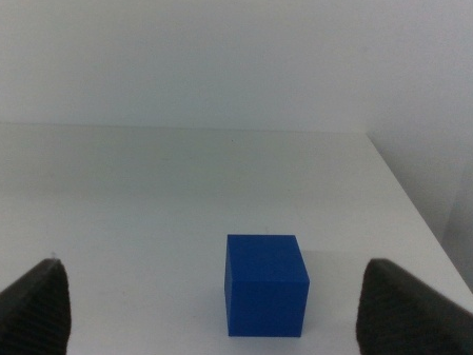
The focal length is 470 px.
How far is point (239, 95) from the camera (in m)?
0.621
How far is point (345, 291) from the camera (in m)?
0.371
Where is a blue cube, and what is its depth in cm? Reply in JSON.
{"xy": [265, 284], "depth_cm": 30.3}
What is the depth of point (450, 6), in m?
0.559
